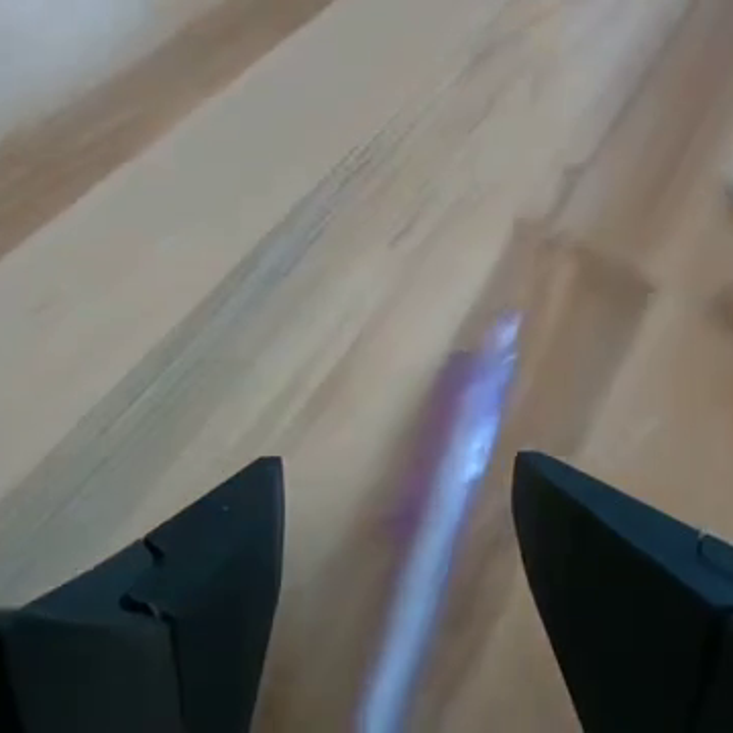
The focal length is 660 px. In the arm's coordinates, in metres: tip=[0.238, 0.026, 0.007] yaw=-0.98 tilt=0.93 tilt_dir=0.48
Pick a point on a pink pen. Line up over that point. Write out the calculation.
Pink pen: at (444, 471)
Going straight down, the gripper lands at: (380, 529)
Gap right in the image ≈ 0.014 m
Gap up in the image ≈ 0.012 m
Image right, in the arm's axes = (cos(yaw), sin(yaw)) = (cos(-0.98), sin(-0.98)) = (0.557, -0.830)
Image up, in the arm's axes = (-sin(yaw), cos(yaw)) = (0.830, 0.557)
Move = gap right × image right + gap up × image up = 0.014 × (0.557, -0.830) + 0.012 × (0.830, 0.557) = (0.018, -0.005) m
Goal = tip + move = (0.238, 0.026) + (0.018, -0.005) = (0.256, 0.021) m
Distance to move = √(0.018² + (-0.005)²) = 0.019 m
Lined up before the move (within 0.02 m)? 0.019 < 0.02, so yes
